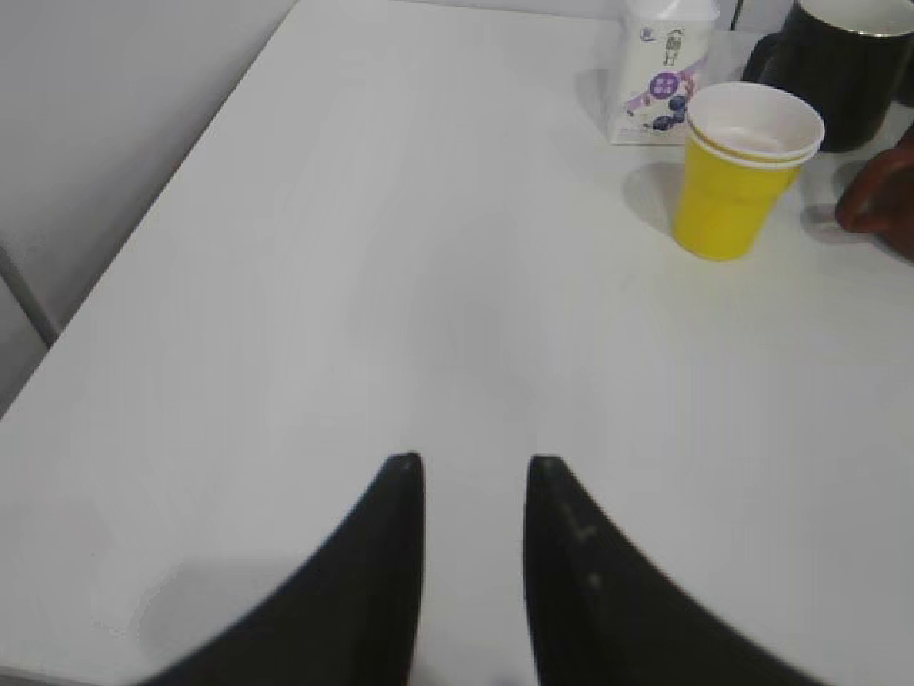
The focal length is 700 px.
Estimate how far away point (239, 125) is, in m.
0.516
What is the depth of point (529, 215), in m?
0.452
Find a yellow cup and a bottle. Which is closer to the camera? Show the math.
Yellow cup: pixel (731, 189), depth ≈ 38.3 cm
Bottle: pixel (664, 46), depth ≈ 45.1 cm
Compare the depths: 38.3 < 45.1
Closer: yellow cup
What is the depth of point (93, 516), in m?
0.311
